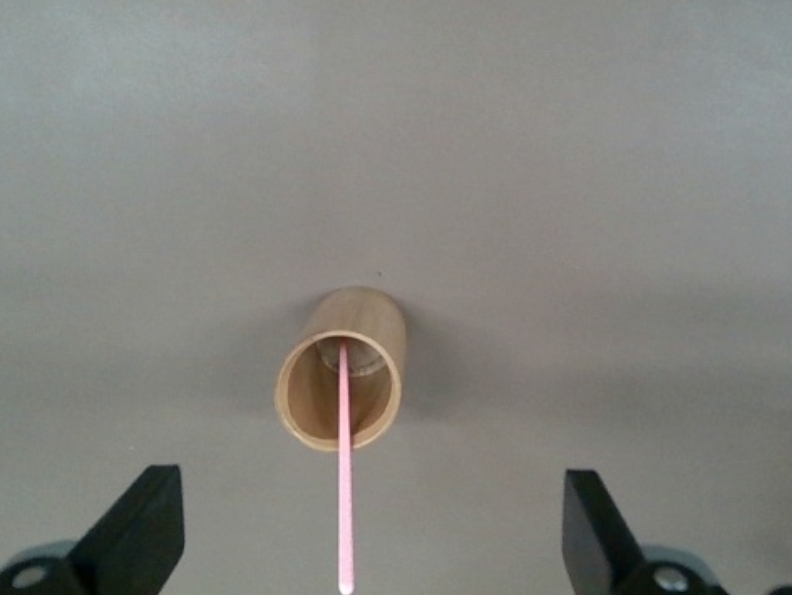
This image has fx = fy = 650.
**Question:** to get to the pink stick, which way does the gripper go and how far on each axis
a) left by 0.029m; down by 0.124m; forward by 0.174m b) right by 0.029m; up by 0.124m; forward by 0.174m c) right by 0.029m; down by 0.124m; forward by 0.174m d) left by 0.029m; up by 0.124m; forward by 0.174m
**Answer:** a

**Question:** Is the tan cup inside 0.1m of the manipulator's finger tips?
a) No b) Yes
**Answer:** a

